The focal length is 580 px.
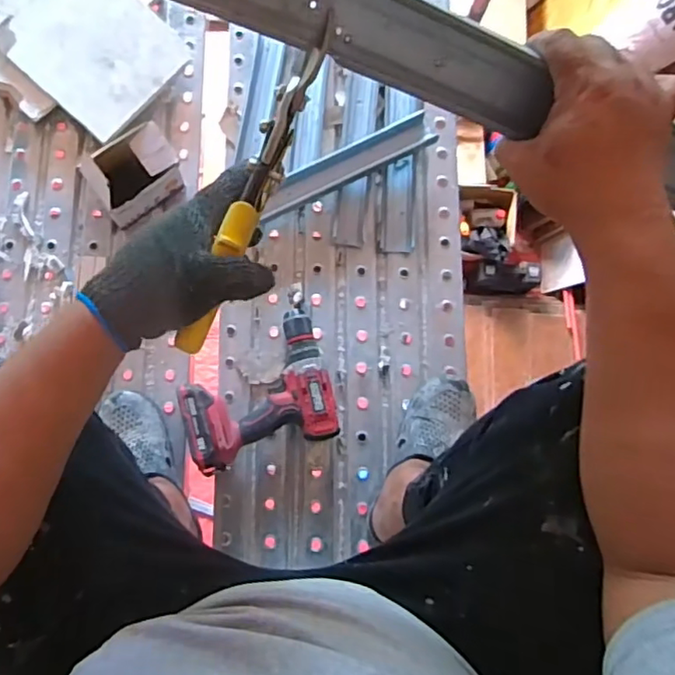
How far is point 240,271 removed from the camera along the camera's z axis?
0.386 meters

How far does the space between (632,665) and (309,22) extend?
0.417 metres

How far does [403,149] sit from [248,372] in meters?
0.431

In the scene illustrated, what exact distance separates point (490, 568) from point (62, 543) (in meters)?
0.328

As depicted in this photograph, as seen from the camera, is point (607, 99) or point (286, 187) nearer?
point (607, 99)

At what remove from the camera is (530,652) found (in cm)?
44.7

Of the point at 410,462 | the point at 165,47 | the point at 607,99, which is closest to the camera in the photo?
the point at 607,99

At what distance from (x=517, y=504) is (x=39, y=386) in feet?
1.164

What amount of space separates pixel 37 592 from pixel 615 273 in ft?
1.502

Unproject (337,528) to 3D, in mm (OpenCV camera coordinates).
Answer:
(-4, 277, 842)

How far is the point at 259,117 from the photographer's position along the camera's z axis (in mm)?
956

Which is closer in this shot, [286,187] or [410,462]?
[410,462]

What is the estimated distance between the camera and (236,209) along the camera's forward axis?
0.402 meters

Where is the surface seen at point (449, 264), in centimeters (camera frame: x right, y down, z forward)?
(16.8, -11.5, 94.4)

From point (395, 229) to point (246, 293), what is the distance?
0.580 metres

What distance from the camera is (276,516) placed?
0.839 m

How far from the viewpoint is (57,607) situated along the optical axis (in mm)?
408

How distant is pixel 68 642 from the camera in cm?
40.6

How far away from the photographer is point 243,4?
36.6cm

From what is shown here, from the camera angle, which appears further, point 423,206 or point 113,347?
point 423,206

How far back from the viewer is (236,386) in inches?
34.21

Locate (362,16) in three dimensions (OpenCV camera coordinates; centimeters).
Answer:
(1.4, -21.2, 39.2)

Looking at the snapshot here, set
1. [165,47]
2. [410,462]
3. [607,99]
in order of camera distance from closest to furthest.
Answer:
1. [607,99]
2. [410,462]
3. [165,47]
